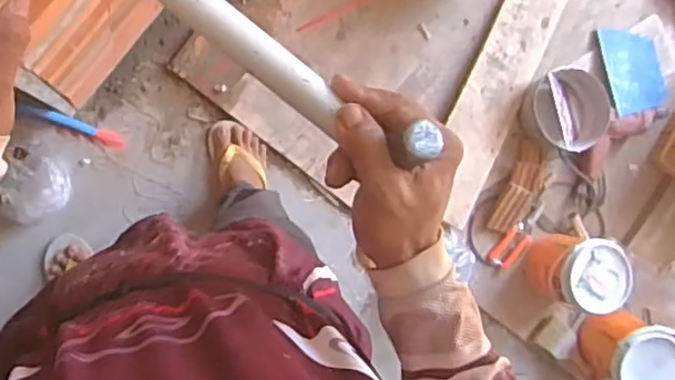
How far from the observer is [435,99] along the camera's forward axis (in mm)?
1517

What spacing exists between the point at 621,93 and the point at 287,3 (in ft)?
2.606

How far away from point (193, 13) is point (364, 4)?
1.121 metres

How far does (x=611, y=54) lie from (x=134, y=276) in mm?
1417

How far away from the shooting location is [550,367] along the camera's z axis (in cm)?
164.7

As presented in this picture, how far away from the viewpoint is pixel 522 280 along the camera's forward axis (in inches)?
63.00

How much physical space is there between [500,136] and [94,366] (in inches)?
51.07

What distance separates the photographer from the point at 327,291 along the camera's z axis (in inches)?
22.28

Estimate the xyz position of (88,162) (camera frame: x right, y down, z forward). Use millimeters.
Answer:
(-509, -56, 1307)

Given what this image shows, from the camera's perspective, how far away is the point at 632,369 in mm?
1527

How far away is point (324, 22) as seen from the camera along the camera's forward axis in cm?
145.8

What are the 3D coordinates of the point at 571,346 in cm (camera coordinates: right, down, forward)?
(53.2, 35.9, 164.3)

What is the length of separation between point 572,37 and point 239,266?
1.320 metres

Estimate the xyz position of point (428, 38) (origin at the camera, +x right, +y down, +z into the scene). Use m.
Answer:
(0.196, -0.342, 1.514)

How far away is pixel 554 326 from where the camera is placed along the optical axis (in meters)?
1.632

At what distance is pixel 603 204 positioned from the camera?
5.431ft

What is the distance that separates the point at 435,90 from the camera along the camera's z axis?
1.522 meters

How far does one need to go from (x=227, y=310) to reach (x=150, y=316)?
0.051 meters
